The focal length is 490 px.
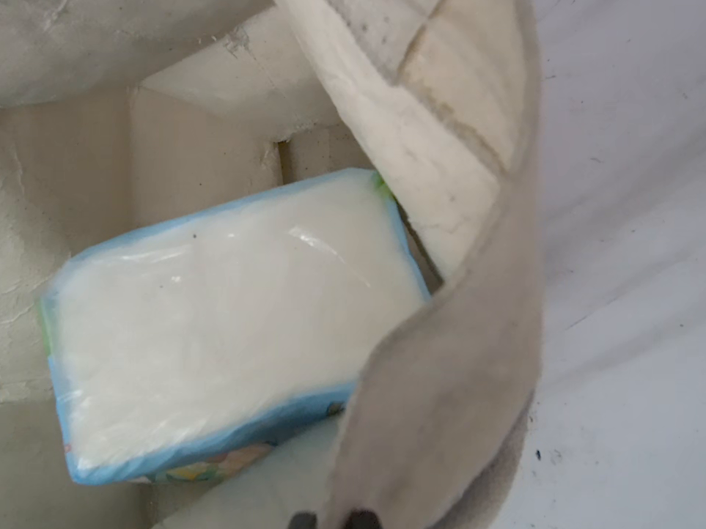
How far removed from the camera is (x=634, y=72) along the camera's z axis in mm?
294

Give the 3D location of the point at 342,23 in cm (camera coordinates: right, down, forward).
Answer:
(-0.3, -4.8, 10.5)

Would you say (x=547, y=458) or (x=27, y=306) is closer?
(x=27, y=306)

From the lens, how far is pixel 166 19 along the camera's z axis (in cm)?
18.6

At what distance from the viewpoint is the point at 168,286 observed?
0.526ft

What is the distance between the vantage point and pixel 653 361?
0.264 meters

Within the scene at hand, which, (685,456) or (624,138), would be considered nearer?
(685,456)

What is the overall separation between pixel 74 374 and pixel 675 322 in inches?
11.02

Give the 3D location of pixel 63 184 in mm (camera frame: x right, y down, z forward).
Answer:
(-137, -35, 226)

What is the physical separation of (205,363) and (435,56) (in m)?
0.110

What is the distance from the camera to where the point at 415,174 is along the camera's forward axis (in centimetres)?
12.1

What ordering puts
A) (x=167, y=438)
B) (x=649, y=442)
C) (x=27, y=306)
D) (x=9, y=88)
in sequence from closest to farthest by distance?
(x=167, y=438) → (x=9, y=88) → (x=27, y=306) → (x=649, y=442)

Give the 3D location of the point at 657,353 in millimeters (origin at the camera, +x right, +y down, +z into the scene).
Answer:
(158, 43, 264)

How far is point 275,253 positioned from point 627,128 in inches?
9.25

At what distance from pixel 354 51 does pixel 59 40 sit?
0.129 m

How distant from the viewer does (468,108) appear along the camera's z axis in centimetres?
10.1

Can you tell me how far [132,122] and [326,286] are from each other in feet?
0.520

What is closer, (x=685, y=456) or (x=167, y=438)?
(x=167, y=438)

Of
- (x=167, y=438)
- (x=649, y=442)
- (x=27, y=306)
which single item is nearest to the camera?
(x=167, y=438)

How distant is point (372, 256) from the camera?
156 mm

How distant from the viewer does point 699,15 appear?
28.8 cm

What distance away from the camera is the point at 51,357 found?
0.509 ft

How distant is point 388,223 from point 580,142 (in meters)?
0.194
